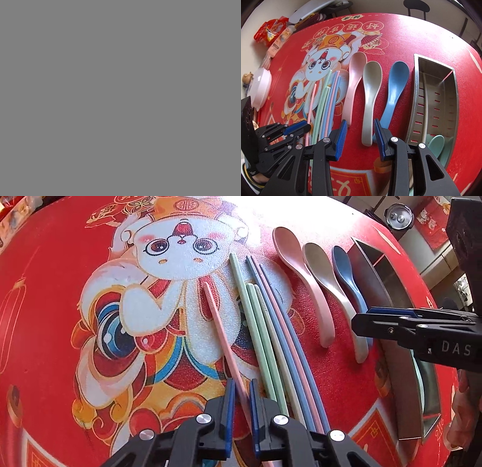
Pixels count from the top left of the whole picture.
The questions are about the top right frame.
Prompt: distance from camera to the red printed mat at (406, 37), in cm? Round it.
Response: I'd estimate 19 cm.

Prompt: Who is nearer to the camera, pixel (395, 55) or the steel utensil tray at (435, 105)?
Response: The steel utensil tray at (435, 105) is nearer.

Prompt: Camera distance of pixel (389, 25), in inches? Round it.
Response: 9 in or so.

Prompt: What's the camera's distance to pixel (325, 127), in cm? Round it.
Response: Roughly 16 cm from the viewpoint.

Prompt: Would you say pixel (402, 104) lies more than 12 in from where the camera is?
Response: no

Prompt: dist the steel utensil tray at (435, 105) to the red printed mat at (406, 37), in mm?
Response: Roughly 193 mm.

